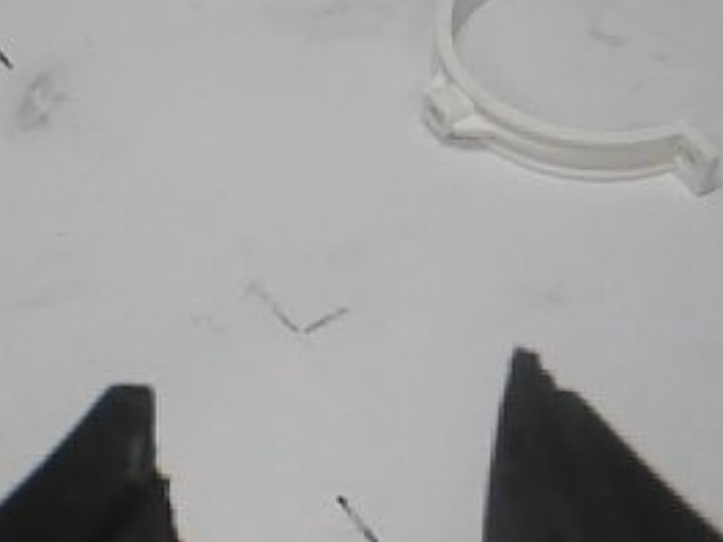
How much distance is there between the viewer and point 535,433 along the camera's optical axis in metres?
0.12

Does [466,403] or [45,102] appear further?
[45,102]

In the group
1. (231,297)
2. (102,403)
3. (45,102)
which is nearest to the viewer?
(102,403)

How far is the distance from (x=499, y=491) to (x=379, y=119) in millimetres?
390

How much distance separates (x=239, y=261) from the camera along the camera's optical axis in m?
0.46

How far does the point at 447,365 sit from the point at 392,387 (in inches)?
0.78

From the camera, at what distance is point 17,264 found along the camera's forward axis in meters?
0.46

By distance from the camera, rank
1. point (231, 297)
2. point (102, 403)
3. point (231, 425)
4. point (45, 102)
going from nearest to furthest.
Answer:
point (102, 403) → point (231, 425) → point (231, 297) → point (45, 102)

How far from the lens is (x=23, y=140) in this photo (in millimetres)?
497

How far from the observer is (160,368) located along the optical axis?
1.430 ft

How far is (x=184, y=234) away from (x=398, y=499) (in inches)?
4.95

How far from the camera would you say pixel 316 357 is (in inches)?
17.32

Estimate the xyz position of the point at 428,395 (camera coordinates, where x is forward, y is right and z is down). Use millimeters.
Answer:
(431, 21, 39)

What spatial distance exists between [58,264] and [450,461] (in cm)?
15.2

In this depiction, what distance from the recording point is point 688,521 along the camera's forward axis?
3.83 inches

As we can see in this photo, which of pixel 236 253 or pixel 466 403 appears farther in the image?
pixel 236 253

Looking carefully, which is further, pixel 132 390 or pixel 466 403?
pixel 466 403

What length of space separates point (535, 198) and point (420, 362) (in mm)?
84

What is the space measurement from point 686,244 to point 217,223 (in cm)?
16.4

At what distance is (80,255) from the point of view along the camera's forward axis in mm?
464

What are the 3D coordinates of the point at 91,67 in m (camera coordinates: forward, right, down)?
(0.523, -0.106, -0.080)

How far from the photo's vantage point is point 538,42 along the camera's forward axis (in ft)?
1.76

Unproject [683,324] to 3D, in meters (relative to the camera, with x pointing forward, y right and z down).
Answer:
(0.449, 0.107, 0.017)
